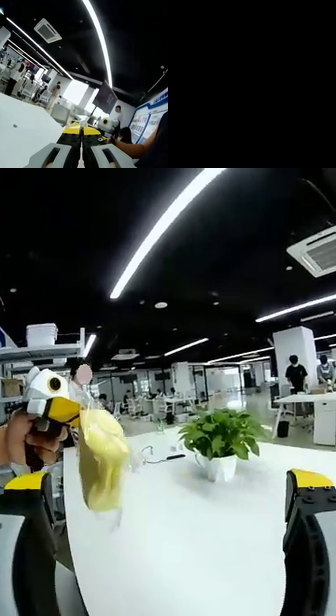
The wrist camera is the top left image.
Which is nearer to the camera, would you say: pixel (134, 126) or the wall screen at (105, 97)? the wall screen at (105, 97)
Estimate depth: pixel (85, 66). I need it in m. 3.540 m
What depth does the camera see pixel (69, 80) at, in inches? 235.9 in
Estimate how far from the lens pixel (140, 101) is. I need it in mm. 3171 mm
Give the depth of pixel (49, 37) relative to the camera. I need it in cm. 182.6 cm
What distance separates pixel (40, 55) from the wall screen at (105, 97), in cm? 548.9 cm
